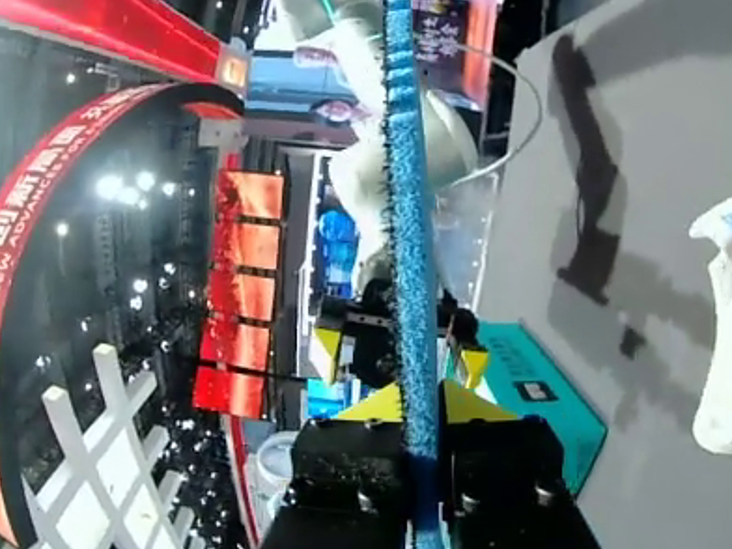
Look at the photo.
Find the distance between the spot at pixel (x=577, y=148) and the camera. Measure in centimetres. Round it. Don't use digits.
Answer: fifty-six centimetres
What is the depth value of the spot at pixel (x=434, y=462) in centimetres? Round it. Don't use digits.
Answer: eight centimetres
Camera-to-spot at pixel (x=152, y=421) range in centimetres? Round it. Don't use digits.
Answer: six hundred sixty-one centimetres
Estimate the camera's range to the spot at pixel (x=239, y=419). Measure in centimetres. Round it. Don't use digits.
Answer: seven hundred fifty-four centimetres
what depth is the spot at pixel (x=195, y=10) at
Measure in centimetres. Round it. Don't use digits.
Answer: five hundred seventeen centimetres
